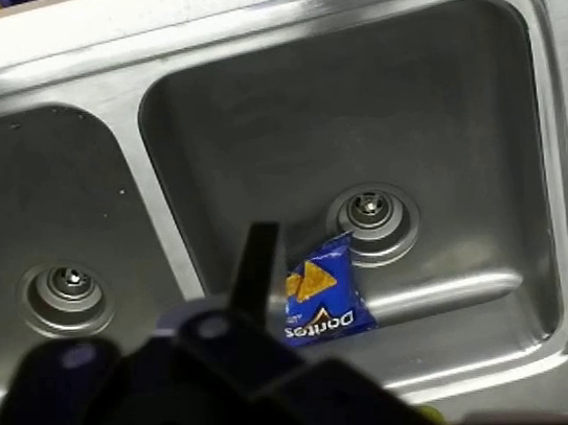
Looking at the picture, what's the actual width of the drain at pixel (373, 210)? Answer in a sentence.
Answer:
To fit around the drain at pixel (373, 210), the fingers should spread 8.1 cm.
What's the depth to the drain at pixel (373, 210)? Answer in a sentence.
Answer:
The distance between the camera and the drain at pixel (373, 210) comes out to 86.8 cm.
